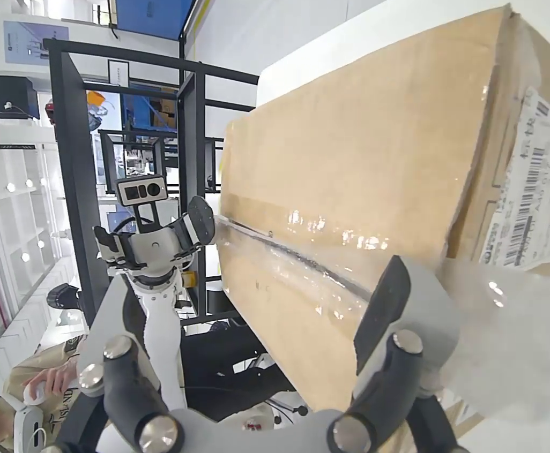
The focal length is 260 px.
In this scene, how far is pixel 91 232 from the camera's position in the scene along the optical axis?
744mm

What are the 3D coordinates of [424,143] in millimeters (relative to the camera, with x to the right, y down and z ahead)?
(59, -32, 106)

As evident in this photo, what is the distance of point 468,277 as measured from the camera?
0.107 m

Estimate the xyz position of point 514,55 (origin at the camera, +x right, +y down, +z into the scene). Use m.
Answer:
(0.084, -0.060, 0.089)

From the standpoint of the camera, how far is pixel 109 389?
0.060 metres

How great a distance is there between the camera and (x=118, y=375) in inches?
2.44

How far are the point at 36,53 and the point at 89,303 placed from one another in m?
3.809

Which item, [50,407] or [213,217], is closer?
[213,217]

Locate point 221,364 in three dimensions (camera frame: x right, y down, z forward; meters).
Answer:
(-0.205, 0.534, 0.935)

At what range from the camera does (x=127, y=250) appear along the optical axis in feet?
0.954

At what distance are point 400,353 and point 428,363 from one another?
0.038ft

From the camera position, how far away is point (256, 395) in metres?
0.937

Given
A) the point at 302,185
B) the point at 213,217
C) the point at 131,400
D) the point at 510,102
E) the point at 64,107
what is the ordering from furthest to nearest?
the point at 64,107 → the point at 213,217 → the point at 302,185 → the point at 510,102 → the point at 131,400

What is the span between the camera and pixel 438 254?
100 mm

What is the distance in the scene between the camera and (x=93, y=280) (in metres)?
0.710

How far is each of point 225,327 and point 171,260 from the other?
2.767 ft

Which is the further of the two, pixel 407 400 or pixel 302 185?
pixel 302 185

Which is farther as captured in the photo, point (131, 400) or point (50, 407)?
point (50, 407)

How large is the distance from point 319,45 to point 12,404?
3.985ft

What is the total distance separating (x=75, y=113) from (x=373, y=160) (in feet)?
2.848

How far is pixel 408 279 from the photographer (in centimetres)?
8.1

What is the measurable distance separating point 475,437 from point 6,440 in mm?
1209

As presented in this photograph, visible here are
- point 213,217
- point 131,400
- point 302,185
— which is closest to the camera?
point 131,400
